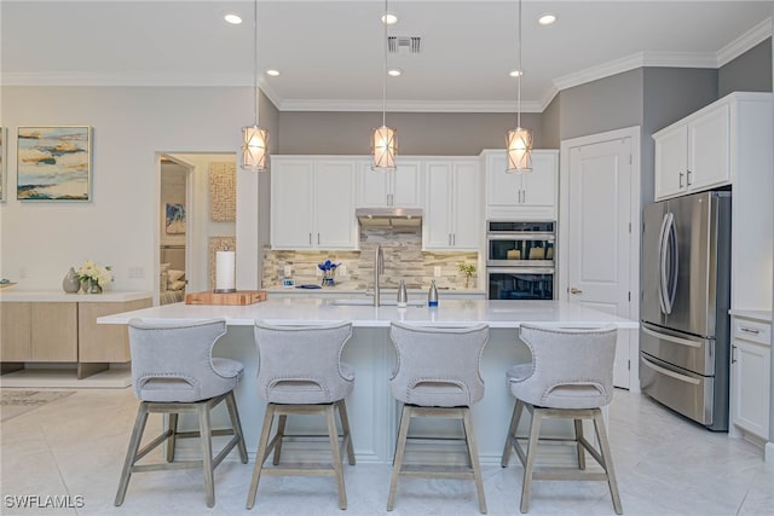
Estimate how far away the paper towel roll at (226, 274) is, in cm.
294.5
